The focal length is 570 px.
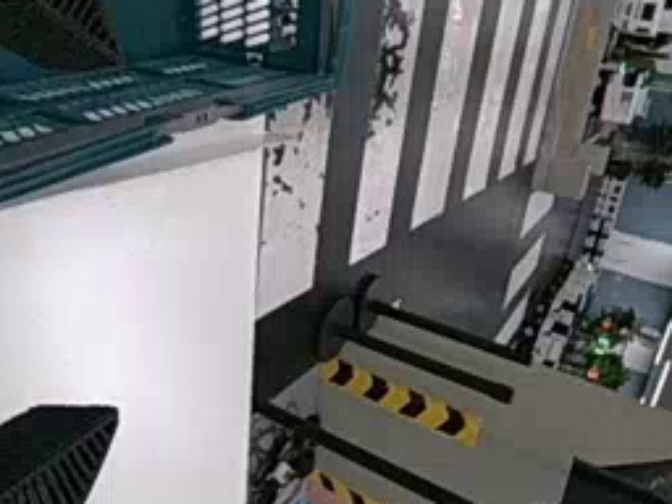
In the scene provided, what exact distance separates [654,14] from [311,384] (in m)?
7.755

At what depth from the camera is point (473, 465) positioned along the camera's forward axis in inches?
99.59

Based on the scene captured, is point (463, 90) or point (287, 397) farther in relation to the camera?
point (463, 90)

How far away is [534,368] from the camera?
305.1 cm

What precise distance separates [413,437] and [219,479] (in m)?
2.045

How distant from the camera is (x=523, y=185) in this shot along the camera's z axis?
598.8 cm

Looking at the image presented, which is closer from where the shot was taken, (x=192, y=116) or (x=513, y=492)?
(x=192, y=116)

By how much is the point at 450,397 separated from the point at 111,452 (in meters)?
2.311

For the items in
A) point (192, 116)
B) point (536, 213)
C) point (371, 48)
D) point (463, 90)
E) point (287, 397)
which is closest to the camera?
point (192, 116)

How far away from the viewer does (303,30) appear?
0.437m

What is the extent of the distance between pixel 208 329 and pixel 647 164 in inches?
592.90

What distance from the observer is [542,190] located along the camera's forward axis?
21.174ft

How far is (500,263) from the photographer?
19.858 ft

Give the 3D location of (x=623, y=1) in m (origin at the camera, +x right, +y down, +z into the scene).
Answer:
(3.988, -3.487, 7.752)

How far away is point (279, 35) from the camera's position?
44.8 cm

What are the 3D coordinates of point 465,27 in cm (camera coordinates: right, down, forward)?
(73.1, -126.8, 316.7)

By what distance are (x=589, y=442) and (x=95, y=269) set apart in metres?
2.576

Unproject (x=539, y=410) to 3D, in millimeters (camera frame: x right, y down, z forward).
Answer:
(961, 751, 2705)

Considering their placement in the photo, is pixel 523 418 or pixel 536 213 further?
pixel 536 213

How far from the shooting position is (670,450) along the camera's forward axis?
2530 mm

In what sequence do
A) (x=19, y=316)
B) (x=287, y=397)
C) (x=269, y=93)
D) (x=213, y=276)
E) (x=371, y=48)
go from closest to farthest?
(x=269, y=93) < (x=19, y=316) < (x=213, y=276) < (x=371, y=48) < (x=287, y=397)

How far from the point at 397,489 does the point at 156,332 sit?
2.469 meters

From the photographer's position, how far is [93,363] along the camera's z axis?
0.517m
